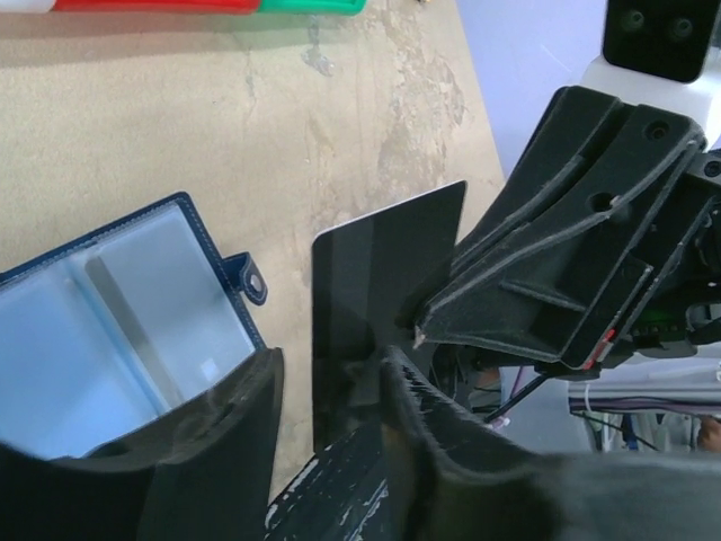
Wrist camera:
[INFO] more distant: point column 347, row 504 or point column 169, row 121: point column 347, row 504
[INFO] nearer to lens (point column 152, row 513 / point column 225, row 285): point column 152, row 513
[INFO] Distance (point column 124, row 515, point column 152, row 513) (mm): 5
